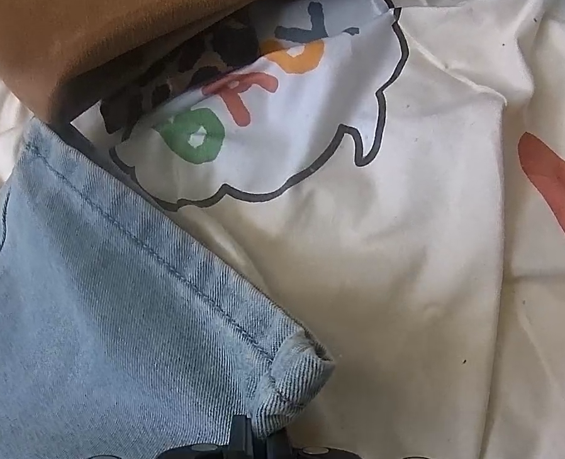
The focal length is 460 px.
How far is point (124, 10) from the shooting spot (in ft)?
0.630

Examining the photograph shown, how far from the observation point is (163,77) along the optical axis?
0.214 m

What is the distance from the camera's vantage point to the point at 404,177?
0.642 ft

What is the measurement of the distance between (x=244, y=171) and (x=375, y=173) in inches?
2.27

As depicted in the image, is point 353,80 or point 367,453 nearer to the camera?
point 367,453

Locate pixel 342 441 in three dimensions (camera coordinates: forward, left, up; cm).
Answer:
(17.1, -2.5, -8.3)

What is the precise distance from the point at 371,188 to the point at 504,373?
0.096m

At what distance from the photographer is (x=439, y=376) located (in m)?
0.172

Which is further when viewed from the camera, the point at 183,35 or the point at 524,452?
the point at 183,35

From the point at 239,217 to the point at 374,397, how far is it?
0.094 m

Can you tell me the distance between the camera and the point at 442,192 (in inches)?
7.38

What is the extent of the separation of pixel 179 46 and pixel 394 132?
0.354 feet

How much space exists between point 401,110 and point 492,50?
62 millimetres

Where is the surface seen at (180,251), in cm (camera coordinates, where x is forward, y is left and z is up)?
(16.3, 3.6, -0.7)

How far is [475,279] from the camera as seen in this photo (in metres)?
0.177

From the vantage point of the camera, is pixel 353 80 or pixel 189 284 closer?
pixel 189 284

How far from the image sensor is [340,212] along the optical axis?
19.9cm

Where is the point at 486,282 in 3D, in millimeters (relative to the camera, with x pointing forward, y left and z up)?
(175, -82, -19)

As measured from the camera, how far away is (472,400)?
0.545 feet

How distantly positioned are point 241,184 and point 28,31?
134mm

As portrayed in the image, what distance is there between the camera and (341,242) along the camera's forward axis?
195 mm
